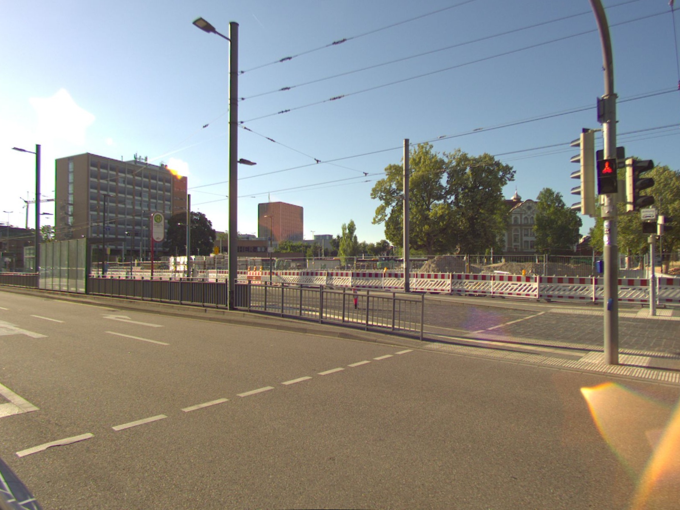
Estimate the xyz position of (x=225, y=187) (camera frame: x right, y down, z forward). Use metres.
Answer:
(-3.49, -2.03, 12.91)

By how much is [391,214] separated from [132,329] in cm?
6009

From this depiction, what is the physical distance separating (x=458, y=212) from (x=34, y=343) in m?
58.7

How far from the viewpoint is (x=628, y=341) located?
9.79m

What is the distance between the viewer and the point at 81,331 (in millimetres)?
11167

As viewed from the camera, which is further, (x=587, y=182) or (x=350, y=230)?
(x=350, y=230)

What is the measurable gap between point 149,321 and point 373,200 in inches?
2435

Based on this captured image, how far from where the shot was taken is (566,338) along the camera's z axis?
33.5 feet

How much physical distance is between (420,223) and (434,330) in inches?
2114

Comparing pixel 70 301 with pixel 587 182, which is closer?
pixel 587 182

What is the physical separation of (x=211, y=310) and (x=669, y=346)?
11896 millimetres

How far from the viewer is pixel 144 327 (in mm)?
11888

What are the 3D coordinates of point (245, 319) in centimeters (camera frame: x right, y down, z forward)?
(-272, 179, 1211)

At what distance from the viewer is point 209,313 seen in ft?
44.5

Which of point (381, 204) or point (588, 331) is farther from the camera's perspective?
point (381, 204)

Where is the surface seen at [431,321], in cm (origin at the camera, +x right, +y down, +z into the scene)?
(295, 209, 1381)

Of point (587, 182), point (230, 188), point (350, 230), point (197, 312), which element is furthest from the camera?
point (350, 230)

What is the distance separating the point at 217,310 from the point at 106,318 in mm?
4930

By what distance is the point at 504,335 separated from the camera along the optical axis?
10839 millimetres

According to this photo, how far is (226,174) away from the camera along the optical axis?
42.4 ft

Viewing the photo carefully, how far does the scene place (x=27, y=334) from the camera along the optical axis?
10487 mm

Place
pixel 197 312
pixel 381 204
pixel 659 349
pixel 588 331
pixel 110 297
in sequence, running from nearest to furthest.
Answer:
pixel 659 349
pixel 588 331
pixel 197 312
pixel 110 297
pixel 381 204

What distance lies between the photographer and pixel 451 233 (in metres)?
66.8
